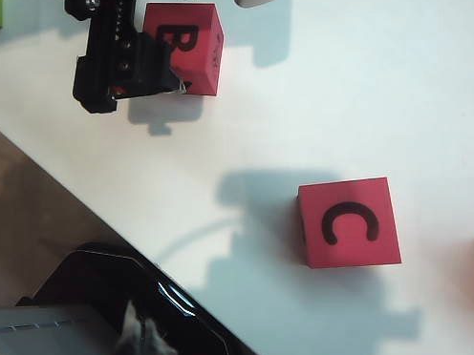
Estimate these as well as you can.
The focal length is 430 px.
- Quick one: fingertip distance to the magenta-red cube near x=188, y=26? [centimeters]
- 25.3 cm
